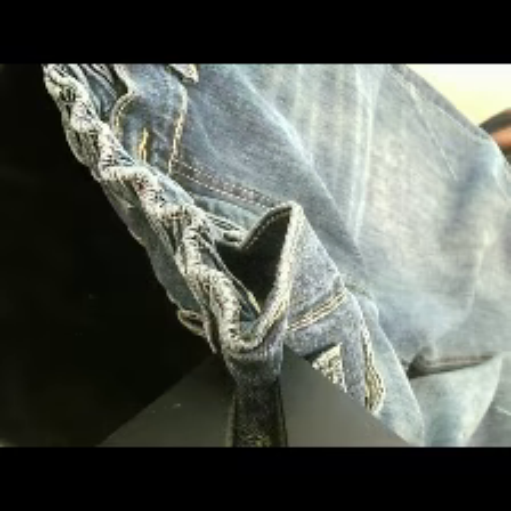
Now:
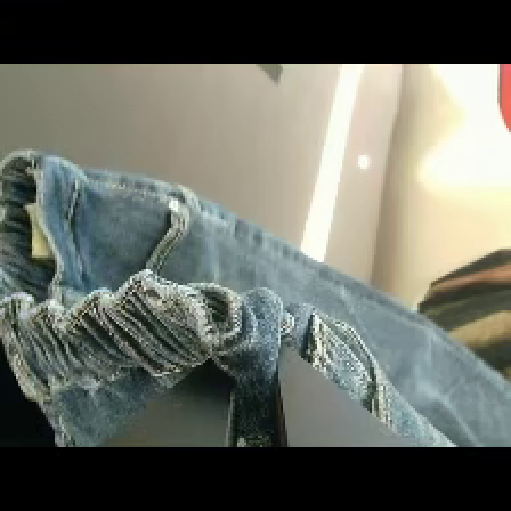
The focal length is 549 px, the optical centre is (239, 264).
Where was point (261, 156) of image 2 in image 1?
out of view
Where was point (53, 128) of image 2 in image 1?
out of view
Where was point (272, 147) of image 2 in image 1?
out of view
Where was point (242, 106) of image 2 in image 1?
out of view
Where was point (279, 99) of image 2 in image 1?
out of view
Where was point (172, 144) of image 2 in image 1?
out of view
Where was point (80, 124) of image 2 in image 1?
out of view
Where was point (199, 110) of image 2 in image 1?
out of view
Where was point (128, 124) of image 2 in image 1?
out of view
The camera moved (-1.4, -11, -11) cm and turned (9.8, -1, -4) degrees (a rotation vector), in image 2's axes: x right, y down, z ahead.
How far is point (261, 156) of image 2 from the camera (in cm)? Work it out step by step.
Match in image 1: out of view, so can't triangulate
Estimated depth ~ 49.5 cm
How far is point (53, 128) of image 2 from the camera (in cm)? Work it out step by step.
Match in image 1: out of view, so can't triangulate
Estimated depth ~ 36.0 cm
